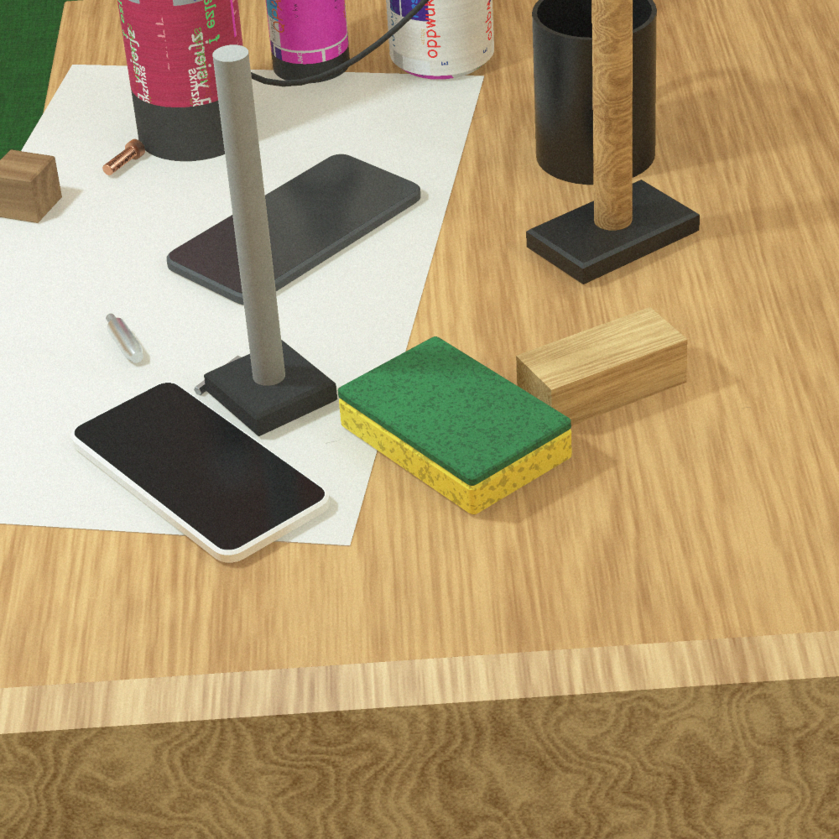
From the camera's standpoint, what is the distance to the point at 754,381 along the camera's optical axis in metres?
1.218

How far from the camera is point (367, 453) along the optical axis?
1184 mm

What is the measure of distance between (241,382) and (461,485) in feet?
0.515

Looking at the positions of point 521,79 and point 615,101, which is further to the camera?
point 521,79

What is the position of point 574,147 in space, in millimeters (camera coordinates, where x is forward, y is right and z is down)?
(1379, 96, -170)

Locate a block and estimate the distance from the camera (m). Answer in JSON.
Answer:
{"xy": [606, 366], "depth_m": 1.187}

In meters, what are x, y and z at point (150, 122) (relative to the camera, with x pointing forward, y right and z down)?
(1.434, -0.174, -0.193)

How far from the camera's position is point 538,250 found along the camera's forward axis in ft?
4.346

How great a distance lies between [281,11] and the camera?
149.0cm

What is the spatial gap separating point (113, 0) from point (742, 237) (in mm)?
557

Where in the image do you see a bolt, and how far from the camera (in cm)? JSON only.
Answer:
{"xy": [125, 156], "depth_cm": 143.5}

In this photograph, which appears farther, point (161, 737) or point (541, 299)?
point (541, 299)

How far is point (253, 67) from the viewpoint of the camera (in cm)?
154.2

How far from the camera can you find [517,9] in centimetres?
159.0

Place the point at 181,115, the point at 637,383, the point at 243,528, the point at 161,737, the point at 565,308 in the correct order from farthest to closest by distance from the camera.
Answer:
1. the point at 181,115
2. the point at 565,308
3. the point at 637,383
4. the point at 243,528
5. the point at 161,737

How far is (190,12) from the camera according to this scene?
1.380m

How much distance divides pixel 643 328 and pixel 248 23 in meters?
0.512

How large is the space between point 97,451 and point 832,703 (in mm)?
596

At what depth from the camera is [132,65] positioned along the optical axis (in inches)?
55.88
